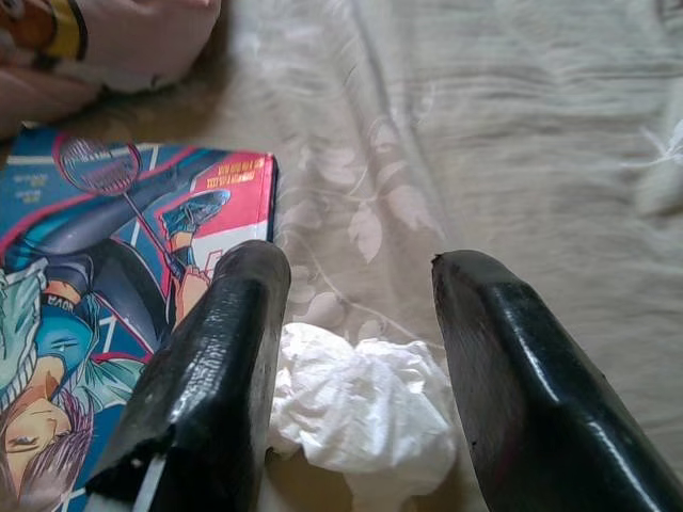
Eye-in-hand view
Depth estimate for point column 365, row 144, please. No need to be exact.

12 inches

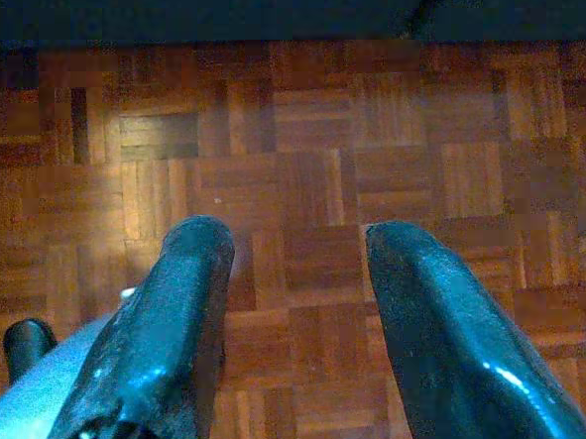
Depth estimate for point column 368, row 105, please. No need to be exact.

28 inches

